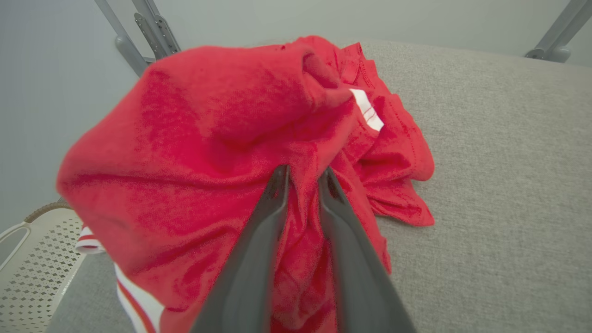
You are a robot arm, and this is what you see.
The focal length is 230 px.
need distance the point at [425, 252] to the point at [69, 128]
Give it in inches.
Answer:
approx. 27.5 in
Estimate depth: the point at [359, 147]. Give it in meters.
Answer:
approx. 0.143 m
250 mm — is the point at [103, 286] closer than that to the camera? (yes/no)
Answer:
yes
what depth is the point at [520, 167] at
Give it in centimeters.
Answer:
approx. 16.2 cm
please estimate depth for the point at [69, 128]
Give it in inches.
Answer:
approx. 19.1 in
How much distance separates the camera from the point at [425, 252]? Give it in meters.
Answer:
approx. 0.138 m
